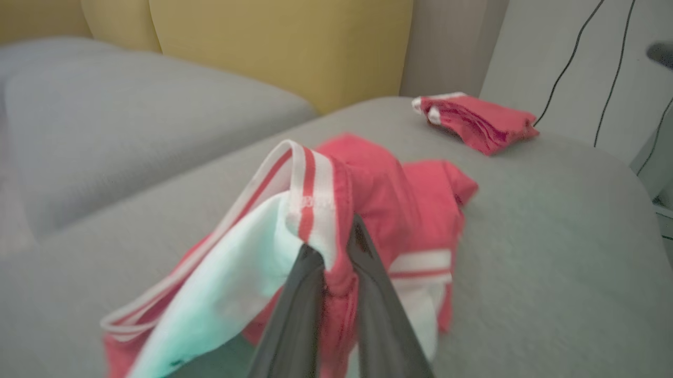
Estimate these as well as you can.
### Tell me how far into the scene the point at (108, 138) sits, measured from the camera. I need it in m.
The depth is 0.379m.

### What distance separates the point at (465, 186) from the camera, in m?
0.212m.

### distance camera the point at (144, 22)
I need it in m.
It's roughly 1.123m from the lens.

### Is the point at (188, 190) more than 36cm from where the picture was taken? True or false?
False

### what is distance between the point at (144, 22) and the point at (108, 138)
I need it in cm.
Looks like 115.9cm.

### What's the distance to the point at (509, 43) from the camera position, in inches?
Estimated at 32.1in.

